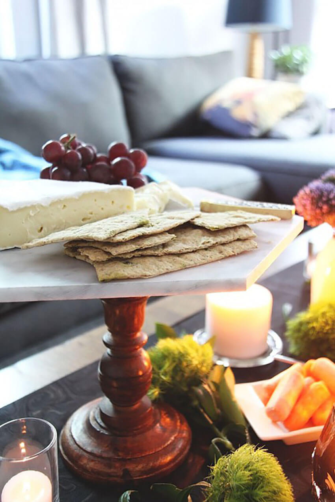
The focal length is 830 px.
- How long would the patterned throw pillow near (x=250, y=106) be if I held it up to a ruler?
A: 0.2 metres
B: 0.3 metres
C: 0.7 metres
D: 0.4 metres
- D: 0.4 metres
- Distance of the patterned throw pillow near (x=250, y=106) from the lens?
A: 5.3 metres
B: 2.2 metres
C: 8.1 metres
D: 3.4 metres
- D: 3.4 metres
